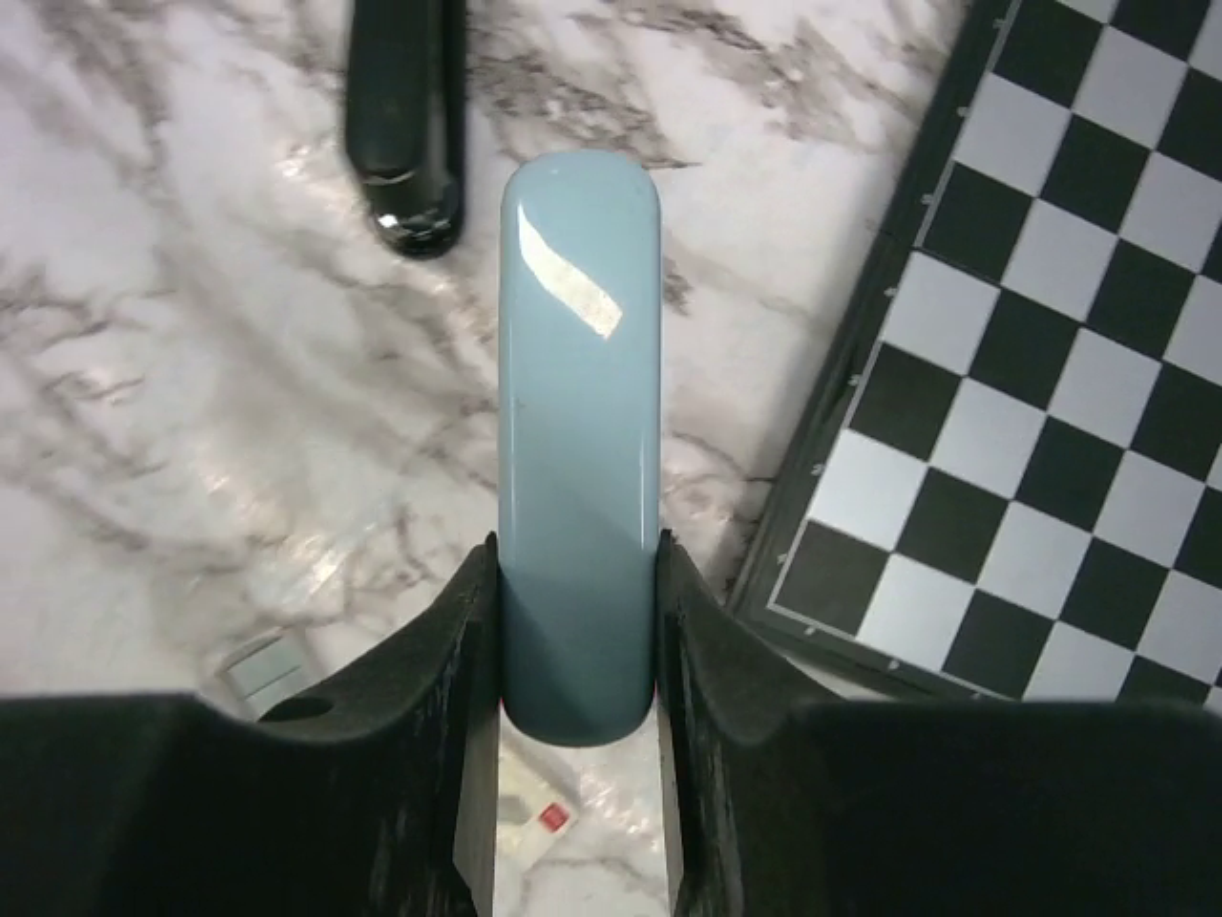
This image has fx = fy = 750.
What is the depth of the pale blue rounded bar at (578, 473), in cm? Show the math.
Real size ≈ 10.2 cm
Edges: (576, 744), (582, 152)
Apparent size = √((582 - 576)² + (744 - 152)²) = 592 px
Distance from the camera = focal length · real size / apparent size = 750 · 10.2 / 592 = 12.9 cm
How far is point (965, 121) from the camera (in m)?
0.28
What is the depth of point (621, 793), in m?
0.30
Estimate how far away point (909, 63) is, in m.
0.29
